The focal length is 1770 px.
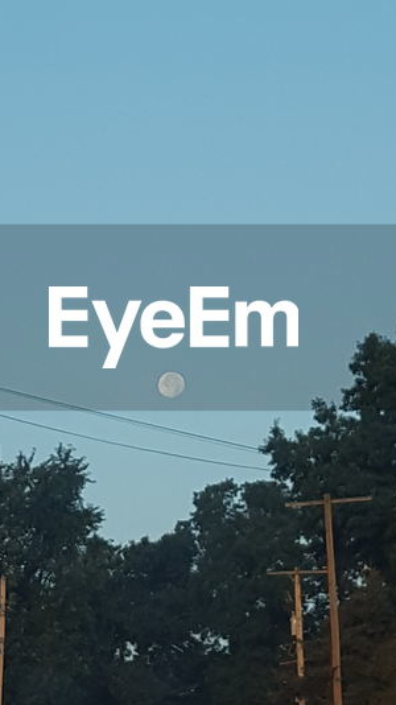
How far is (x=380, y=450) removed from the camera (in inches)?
3045

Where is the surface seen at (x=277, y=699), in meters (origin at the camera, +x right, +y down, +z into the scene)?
(3.16, 13.76, 70.59)

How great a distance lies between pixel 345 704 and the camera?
66352 millimetres

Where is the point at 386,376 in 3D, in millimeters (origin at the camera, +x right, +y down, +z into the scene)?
(8267, 1078, 78168)

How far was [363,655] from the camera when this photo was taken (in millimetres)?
66909

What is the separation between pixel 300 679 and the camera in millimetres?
67653

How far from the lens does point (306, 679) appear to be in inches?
2644

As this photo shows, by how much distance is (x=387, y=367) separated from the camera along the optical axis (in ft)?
257

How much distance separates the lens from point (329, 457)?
80.1 metres

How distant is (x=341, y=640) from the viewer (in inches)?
2672

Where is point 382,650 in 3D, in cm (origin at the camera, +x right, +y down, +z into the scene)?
(658, 1065, 6375)

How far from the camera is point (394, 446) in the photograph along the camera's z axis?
7730 cm
